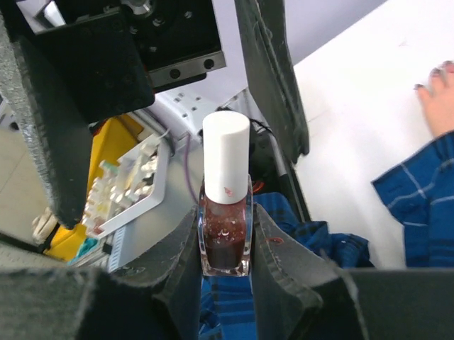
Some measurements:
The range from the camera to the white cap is 4 inches.
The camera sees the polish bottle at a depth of 4 inches.
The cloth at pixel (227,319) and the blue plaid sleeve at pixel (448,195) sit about 10 inches from each other.
